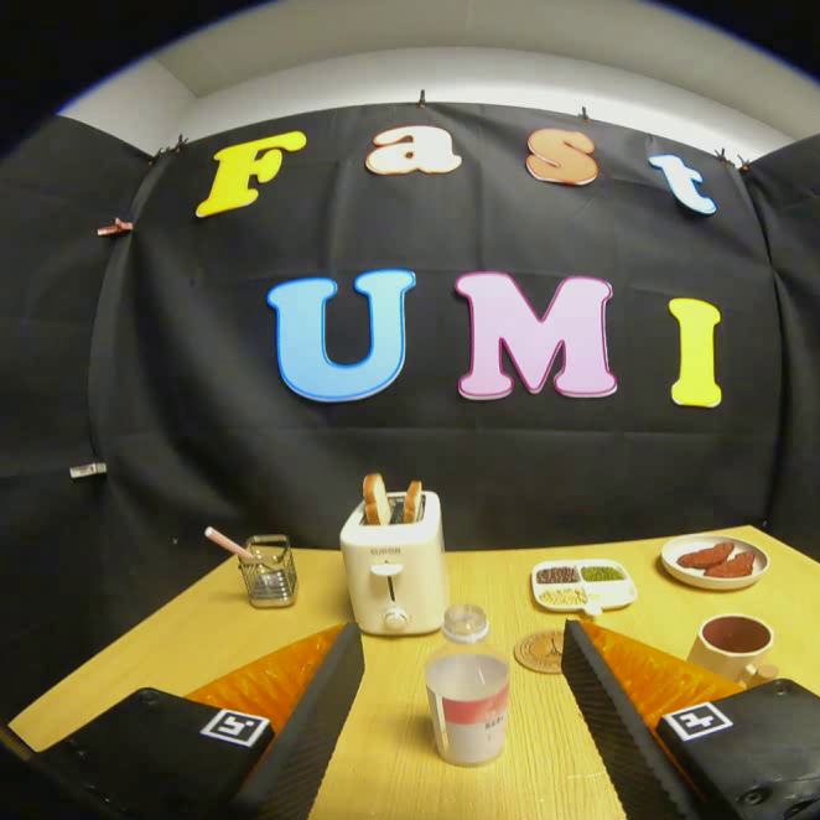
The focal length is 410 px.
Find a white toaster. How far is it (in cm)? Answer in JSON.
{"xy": [398, 584], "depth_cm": 45.4}
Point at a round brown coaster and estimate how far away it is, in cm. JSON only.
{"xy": [540, 645], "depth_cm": 43.6}
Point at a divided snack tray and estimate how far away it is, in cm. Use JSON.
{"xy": [574, 590], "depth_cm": 57.0}
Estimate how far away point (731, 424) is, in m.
0.92
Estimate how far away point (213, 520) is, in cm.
78.7
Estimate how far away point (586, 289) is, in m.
0.83
